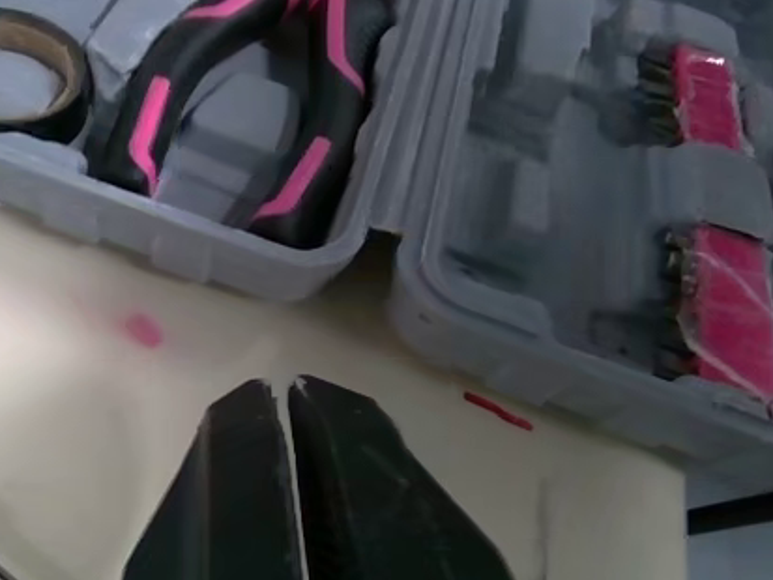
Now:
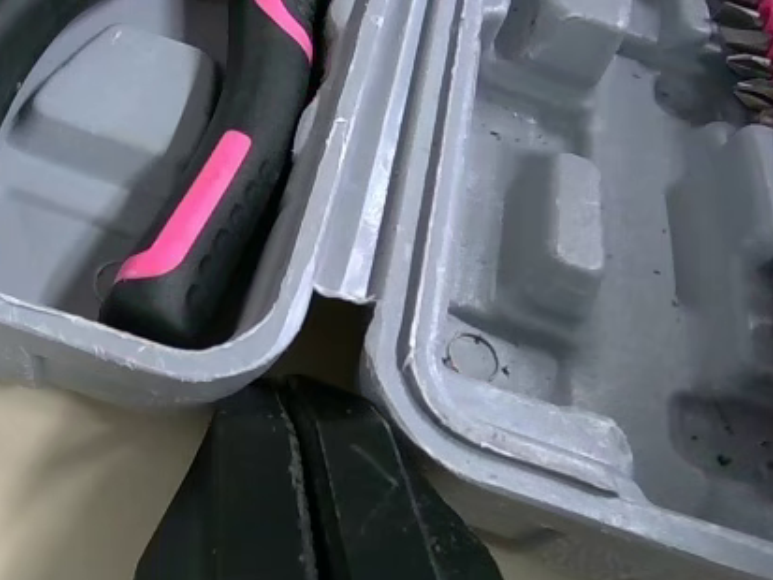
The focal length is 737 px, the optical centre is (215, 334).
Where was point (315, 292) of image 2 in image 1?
[369, 226]
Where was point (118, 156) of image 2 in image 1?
[244, 153]
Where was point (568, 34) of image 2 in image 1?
[533, 83]
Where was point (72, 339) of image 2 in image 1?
[238, 242]
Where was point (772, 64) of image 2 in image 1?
[674, 106]
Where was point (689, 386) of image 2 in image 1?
[602, 306]
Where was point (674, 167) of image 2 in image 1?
[606, 173]
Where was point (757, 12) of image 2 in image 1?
[669, 71]
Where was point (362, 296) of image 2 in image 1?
[396, 229]
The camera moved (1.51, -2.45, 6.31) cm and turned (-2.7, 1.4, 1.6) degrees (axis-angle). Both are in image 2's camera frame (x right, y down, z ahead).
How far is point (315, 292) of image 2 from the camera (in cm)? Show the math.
Same point in image 1: (369, 226)
Lens distortion: small
With the camera's turn undone = (369, 226) rotated by (2.7, -1.4, -1.6) degrees = (348, 187)
Shift in y = 187 − 292 = -105 px
Pixels from centre = 187 − 334 = -147 px
Depth = (focal length × move down − pixels from centre × move ahead) ÷ shift = (737 × (-2.45) − (-147) × 6.31) ÷ (-105) = (-1805.65 − (-927.57)) ÷ (-105) = -878.08 ÷ (-105) = 8.4 cm
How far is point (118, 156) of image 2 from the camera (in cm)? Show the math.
Same point in image 1: (244, 153)
Lens distortion: small
With the camera's turn undone = (244, 153) rotated by (2.7, -1.4, -1.6) degrees = (221, 115)
Shift in x = 221 − 118 = 103 px
Pixels from centre = 221 − 215 = 6 px
Depth = (focal length × move right − pixels from centre × move ahead) ÷ shift = (737 × 1.51 − 6 × 6.31) ÷ 103 = (1112.87 − 37.86) ÷ 103 = 1075.01 ÷ 103 = 10.4 cm
